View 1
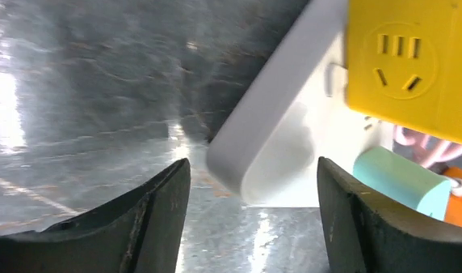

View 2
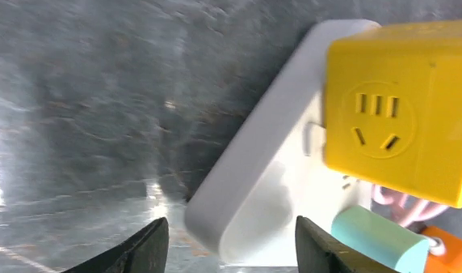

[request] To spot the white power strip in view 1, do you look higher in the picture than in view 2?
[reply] yes
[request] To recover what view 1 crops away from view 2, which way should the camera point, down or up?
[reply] up
